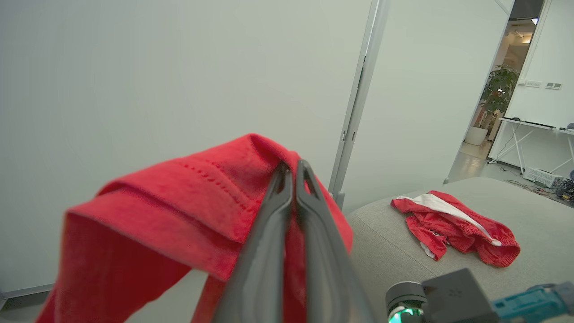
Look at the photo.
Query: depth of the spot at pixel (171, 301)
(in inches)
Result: approximately 23.1 in
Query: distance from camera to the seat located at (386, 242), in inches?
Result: approximately 20.2 in
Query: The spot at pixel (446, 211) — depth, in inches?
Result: approximately 18.9 in
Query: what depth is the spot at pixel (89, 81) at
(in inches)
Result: approximately 16.2 in
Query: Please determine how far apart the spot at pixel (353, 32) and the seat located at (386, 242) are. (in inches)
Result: approximately 24.6 in
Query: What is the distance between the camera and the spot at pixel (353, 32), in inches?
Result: approximately 27.3 in
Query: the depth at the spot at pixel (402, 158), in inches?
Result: approximately 43.0 in
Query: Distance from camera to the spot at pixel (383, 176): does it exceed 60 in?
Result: no
